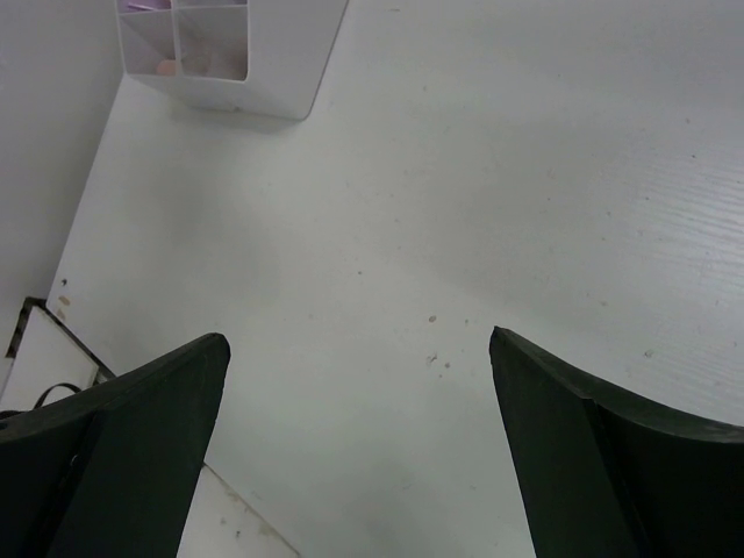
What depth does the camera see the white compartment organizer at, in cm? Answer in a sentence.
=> The white compartment organizer lies at roughly 34.9 centimetres from the camera.
